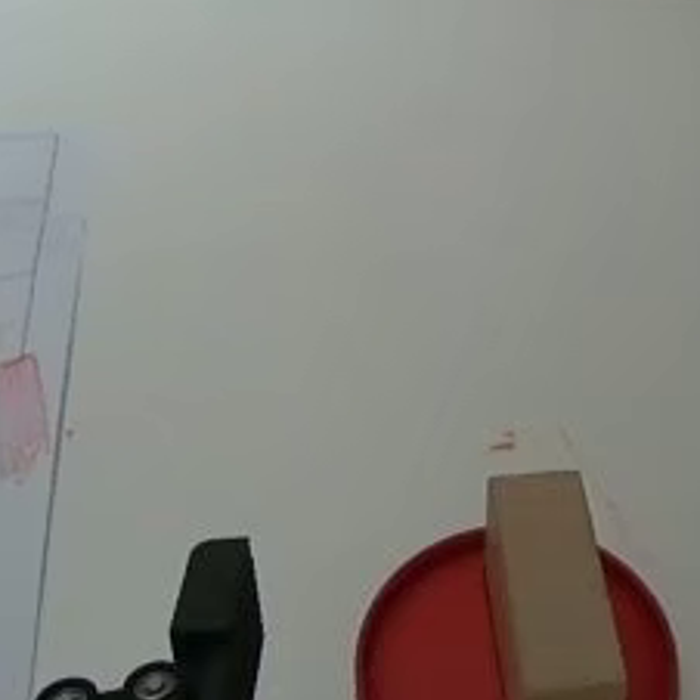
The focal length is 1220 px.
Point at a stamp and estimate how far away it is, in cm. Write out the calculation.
Pixel: (555, 624)
Opposite edges: (497, 629), (614, 611)
Apparent size = sqrt((614 - 497)^2 + (629 - 611)^2) = 118 px
Actual size ≈ 2.1 cm
Depth = focal length * actual size / apparent size = 1220 * 2.1 / 118 = 21.7 cm
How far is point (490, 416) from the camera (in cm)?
30.1
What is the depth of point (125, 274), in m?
0.332
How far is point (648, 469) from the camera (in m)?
0.291
